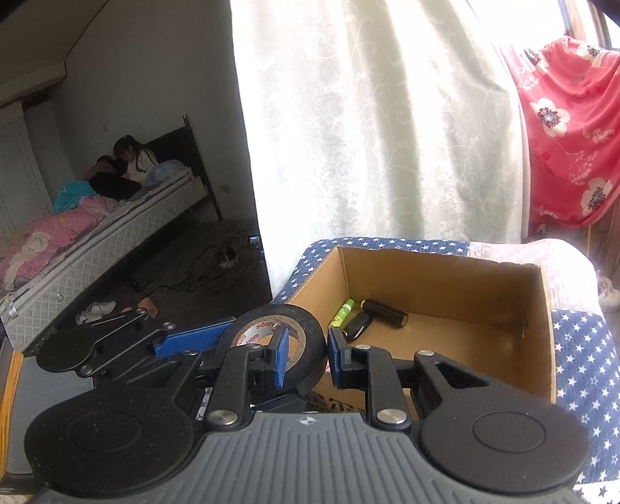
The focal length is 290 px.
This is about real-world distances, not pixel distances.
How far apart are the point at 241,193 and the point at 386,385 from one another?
226.6 cm

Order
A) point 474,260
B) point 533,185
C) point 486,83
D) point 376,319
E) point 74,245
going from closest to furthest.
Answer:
point 474,260 → point 376,319 → point 486,83 → point 533,185 → point 74,245

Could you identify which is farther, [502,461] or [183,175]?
[183,175]

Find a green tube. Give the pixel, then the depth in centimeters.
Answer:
(341,313), 44.0 centimeters

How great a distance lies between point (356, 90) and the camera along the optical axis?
24.07 inches

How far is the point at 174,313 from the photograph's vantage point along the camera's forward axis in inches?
55.30

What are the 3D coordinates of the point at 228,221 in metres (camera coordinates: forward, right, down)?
(2.334, -0.658, -0.349)

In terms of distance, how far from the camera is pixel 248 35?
1.231 feet

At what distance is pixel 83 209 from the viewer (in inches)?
64.33

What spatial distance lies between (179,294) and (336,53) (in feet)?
4.765

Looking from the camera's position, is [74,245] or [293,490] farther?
[74,245]

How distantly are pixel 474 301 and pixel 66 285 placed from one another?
1839 mm

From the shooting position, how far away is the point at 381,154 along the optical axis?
3.013 feet

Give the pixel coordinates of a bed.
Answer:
(97,232)

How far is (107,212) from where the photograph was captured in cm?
174.7

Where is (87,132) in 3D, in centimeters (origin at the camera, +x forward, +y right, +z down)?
(242.1, -260.7, -155.7)

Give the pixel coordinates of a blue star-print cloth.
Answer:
[581,348]

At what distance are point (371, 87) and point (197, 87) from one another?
1.611 metres

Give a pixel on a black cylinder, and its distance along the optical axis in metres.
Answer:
(384,312), 0.418 metres

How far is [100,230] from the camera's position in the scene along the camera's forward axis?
1.484m

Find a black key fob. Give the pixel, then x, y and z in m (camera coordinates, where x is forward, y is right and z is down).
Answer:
[359, 325], at (0.414, 0.075, 0.091)

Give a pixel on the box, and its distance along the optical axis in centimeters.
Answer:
(538, 310), 25.8 centimeters

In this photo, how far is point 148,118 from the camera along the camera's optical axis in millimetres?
2070
